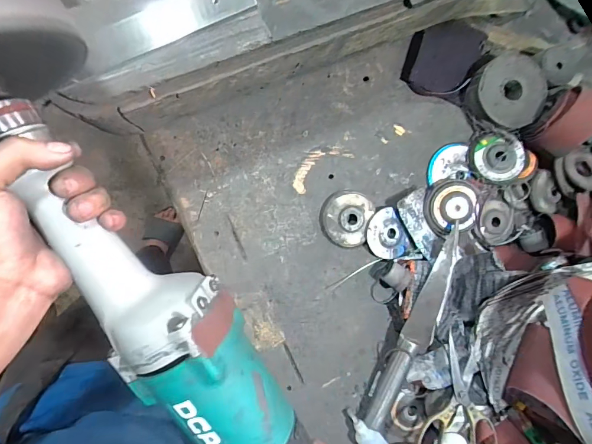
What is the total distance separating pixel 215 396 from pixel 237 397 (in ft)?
0.061

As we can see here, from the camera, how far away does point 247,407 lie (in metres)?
0.298

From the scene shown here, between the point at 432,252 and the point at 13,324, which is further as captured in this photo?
the point at 432,252

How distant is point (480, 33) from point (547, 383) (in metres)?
0.489

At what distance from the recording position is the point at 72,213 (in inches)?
10.32

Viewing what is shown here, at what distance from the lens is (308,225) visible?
1.774 feet

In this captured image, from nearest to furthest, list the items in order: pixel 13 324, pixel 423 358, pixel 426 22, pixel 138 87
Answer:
pixel 13 324 < pixel 138 87 < pixel 426 22 < pixel 423 358

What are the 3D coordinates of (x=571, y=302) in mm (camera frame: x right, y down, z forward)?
(358, 104, 484)

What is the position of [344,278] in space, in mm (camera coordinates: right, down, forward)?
(73, 84, 555)

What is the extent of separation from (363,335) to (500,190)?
304 mm

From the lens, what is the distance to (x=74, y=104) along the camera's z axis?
356mm

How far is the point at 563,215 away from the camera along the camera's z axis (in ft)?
1.834

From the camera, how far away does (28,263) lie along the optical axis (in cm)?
24.9

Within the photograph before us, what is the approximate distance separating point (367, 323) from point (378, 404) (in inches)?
4.55

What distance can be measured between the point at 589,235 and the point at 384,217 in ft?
0.973

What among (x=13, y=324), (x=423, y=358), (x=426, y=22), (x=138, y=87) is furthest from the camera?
(x=423, y=358)

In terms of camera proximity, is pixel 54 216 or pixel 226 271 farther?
pixel 226 271

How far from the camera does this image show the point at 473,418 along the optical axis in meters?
0.532

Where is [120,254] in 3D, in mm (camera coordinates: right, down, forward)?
(-137, 25, 291)

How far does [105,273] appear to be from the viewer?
27.8 centimetres

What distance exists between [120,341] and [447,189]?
0.473 metres

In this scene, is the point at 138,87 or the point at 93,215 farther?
the point at 138,87

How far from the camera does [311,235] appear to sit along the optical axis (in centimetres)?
54.2
